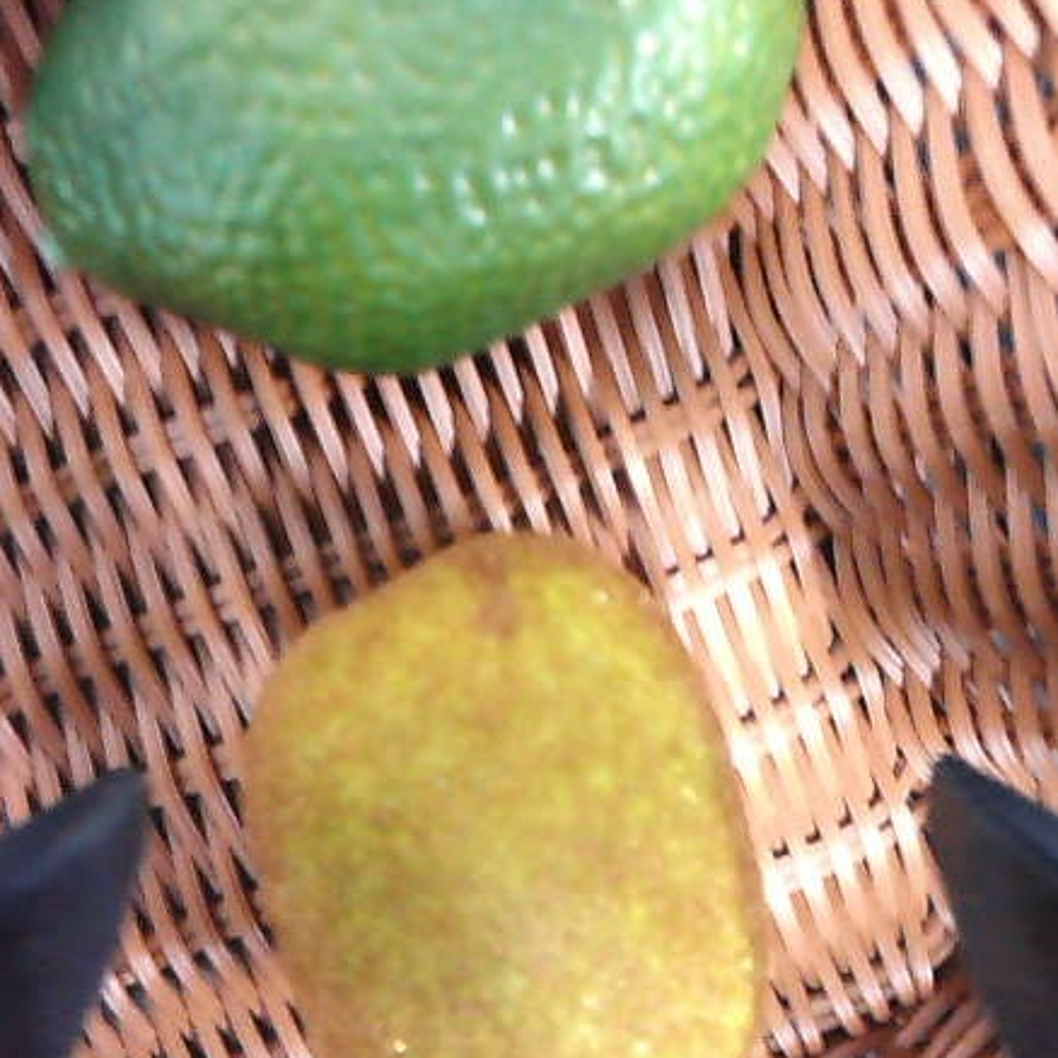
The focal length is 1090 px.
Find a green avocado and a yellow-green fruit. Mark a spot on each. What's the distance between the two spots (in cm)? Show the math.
Green avocado: at (414, 129), depth ≈ 10.2 cm
Yellow-green fruit: at (510, 829), depth ≈ 11.3 cm
Gap across the image ≈ 6.9 cm
Depth gap = 11.3 - 10.2 = 1.1 cm
Straight-line distance = sqrt(gap across the image^2 + depth gap^2) = sqrt(6.9^2 + 1.1^2) = 7.0 cm
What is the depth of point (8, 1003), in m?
0.096
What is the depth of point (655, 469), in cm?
15.6
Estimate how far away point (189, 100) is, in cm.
10.2
